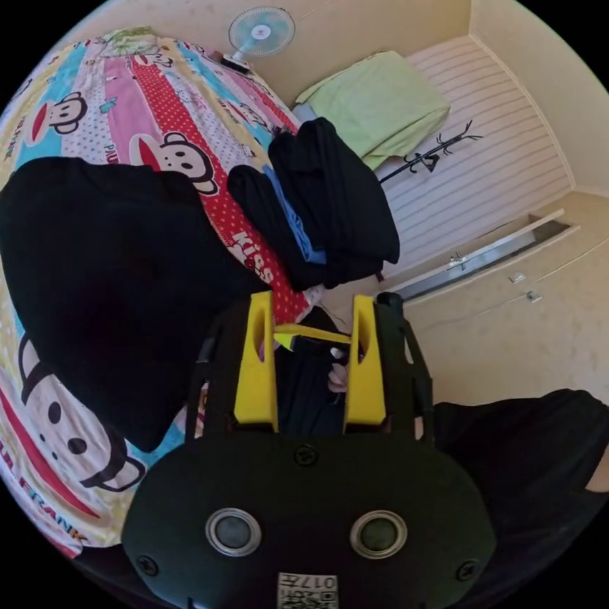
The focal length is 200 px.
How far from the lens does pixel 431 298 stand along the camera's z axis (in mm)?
1530

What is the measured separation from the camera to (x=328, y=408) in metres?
0.404

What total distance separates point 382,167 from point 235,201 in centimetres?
217.3

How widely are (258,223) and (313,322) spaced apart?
261 mm

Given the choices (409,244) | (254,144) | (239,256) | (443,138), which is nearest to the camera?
(239,256)

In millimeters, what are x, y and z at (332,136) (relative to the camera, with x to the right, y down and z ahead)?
(57, -384, 361)

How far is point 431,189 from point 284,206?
2248 millimetres

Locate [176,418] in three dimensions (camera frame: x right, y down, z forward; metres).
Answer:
(-0.163, 0.144, 0.202)

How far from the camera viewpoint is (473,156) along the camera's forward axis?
128.3 cm

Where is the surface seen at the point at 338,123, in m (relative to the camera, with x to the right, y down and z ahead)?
(0.301, -1.749, 1.450)

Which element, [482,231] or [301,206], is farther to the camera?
[482,231]

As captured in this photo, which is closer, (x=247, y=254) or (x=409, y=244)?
(x=247, y=254)

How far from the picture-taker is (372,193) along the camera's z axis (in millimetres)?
427

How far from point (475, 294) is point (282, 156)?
153.9 cm

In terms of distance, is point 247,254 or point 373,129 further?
point 373,129

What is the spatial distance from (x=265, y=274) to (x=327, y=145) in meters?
0.315

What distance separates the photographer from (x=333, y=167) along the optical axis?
1.191 ft

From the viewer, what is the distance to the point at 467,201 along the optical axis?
160.4 cm

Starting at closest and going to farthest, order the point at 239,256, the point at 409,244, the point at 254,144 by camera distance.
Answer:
the point at 239,256, the point at 254,144, the point at 409,244

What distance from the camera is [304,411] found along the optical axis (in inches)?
16.07

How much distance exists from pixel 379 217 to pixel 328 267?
173mm

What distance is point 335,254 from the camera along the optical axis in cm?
41.5

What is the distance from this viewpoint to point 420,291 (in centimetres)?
171.1
